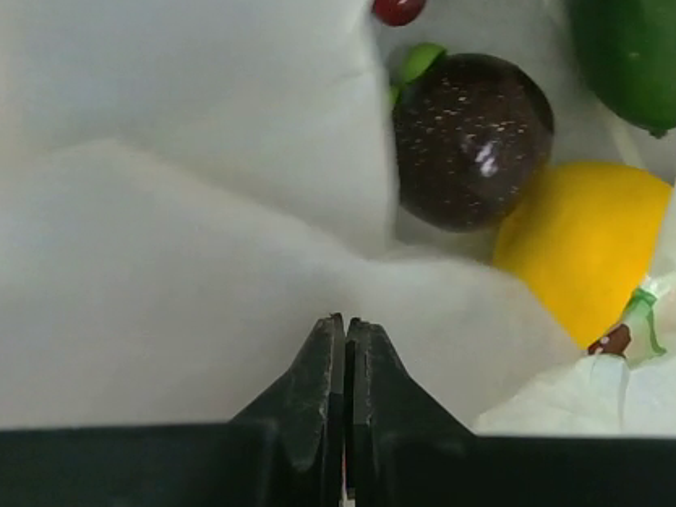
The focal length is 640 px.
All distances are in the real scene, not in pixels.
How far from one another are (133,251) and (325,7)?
9.7 cm

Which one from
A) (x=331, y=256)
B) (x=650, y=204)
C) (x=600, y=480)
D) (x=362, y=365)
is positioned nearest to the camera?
(x=600, y=480)

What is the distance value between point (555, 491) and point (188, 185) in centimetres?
17.8

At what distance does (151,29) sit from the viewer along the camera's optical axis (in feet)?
0.622

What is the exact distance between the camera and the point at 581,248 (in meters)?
0.233

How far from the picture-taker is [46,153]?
0.636 ft

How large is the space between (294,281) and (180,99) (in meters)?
0.067

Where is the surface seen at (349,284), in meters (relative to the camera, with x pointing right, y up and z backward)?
(0.004, -0.009, -0.194)

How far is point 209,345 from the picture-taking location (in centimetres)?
20.0

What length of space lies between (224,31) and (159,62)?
2.2 centimetres

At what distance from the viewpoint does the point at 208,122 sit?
0.666ft

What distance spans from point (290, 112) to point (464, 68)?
0.065 meters

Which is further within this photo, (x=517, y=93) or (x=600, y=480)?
(x=517, y=93)

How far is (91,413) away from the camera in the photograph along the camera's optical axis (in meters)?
0.200

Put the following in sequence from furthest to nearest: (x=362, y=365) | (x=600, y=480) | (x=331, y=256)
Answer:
(x=331, y=256) > (x=362, y=365) > (x=600, y=480)

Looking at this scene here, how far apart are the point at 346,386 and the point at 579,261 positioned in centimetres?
15.8

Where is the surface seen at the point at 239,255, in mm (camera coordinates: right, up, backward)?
(-30, 0, -196)

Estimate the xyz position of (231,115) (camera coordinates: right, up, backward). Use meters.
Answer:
(-0.034, 0.044, -0.203)

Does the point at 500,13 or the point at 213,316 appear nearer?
the point at 213,316

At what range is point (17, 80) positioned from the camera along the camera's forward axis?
0.607 feet

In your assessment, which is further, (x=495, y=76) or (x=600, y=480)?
(x=495, y=76)

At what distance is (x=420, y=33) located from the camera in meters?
0.251

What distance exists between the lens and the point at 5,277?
19.2 centimetres
